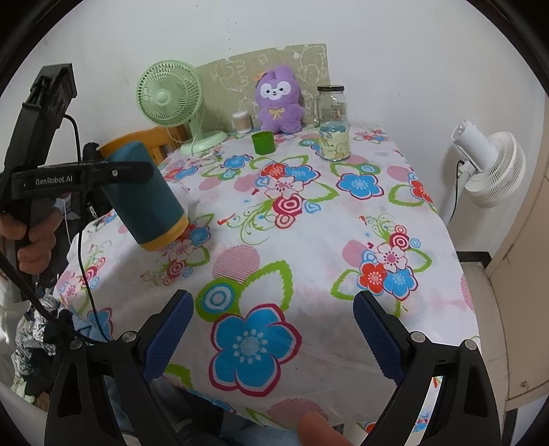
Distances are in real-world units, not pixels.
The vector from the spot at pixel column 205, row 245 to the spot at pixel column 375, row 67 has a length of 68.0 cm.
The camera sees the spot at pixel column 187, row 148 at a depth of 60.4 cm.
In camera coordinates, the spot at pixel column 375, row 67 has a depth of 43.5 cm.
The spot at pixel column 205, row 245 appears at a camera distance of 27.7 cm.
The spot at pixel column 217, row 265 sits 24.8 cm from the camera.
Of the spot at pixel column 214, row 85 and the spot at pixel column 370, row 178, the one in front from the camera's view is the spot at pixel column 370, row 178.
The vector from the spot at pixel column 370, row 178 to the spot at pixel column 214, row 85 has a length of 61.1 cm.
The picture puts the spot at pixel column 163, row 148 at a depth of 77.1 cm.
